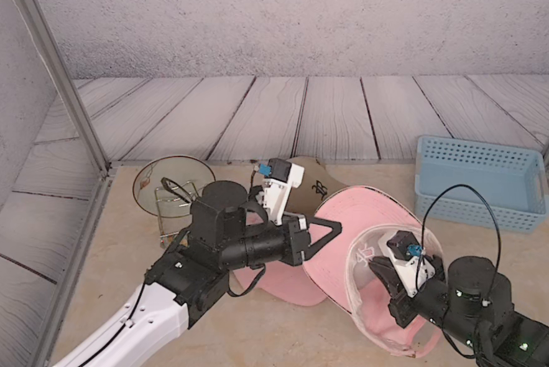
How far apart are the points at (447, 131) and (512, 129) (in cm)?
16.2
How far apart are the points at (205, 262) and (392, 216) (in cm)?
28.1
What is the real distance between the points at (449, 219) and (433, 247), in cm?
38.4
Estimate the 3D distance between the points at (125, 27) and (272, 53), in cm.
31.1
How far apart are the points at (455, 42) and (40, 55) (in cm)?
88.2
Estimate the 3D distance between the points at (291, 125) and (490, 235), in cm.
54.3
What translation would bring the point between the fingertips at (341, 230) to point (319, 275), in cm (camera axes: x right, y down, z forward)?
-3.3, 6.6, -1.0
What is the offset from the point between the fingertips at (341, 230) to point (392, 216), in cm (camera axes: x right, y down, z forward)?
7.5, -2.0, -0.3
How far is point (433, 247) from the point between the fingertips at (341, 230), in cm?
15.2
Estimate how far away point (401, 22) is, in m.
0.98
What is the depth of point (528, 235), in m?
1.08
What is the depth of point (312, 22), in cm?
98.5
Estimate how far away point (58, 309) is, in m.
1.00
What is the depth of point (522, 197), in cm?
114.6
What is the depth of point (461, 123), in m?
1.18
